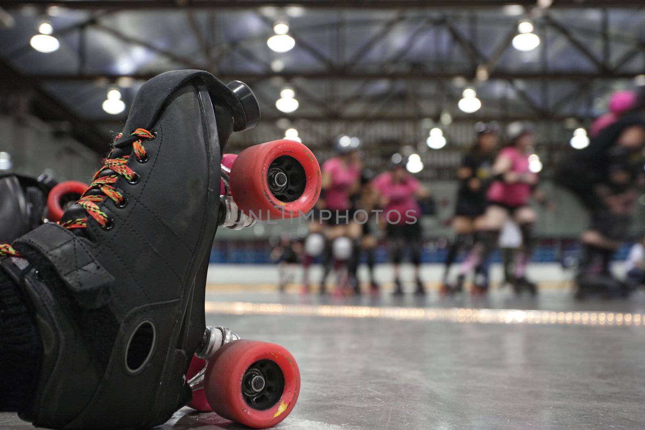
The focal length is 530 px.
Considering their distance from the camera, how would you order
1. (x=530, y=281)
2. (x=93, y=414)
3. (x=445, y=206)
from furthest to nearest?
(x=445, y=206), (x=530, y=281), (x=93, y=414)

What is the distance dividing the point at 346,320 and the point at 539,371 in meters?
1.25

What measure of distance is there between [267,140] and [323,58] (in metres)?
6.24

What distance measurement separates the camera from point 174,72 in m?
0.67

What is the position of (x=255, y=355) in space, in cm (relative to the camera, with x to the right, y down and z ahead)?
(-8, 18, 66)

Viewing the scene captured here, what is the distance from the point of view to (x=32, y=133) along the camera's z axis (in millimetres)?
10547

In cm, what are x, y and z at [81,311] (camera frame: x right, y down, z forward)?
(-25, 10, 56)

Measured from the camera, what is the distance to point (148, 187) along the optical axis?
626mm

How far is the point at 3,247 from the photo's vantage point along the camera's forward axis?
56cm

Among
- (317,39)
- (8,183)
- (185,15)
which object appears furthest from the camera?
(317,39)

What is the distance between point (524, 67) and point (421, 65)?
2250 mm

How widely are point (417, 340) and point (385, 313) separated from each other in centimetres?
112

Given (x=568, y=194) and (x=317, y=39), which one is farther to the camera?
(x=568, y=194)

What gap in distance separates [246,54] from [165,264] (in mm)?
9853

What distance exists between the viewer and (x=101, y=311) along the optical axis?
22.2 inches

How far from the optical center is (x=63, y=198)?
1159mm

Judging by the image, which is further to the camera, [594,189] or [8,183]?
[594,189]

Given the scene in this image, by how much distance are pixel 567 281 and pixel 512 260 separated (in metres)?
4.75

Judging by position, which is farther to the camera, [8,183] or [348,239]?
[348,239]

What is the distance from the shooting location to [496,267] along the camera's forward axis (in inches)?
450

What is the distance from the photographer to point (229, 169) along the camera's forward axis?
0.72 metres

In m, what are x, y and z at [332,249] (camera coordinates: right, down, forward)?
(0.11, 0.36, 5.55)

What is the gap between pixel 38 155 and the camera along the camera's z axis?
10.9m
